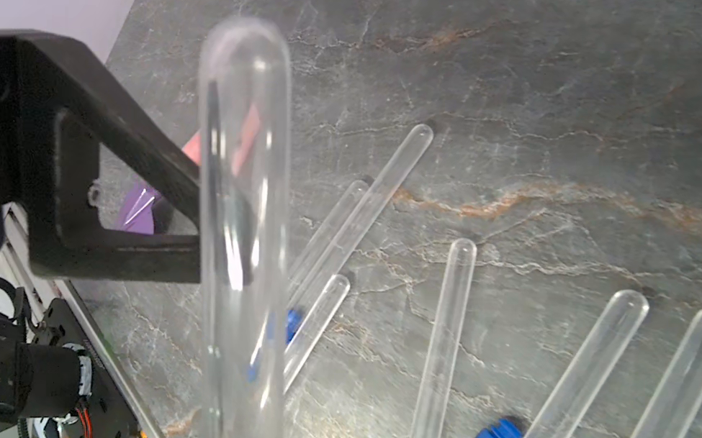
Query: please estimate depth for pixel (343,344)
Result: That's 31.2 centimeters.
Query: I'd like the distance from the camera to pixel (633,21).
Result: 29.1 centimeters.
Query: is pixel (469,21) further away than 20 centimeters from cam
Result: Yes
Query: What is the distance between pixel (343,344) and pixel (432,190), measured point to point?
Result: Around 10.4 centimeters, point to point.
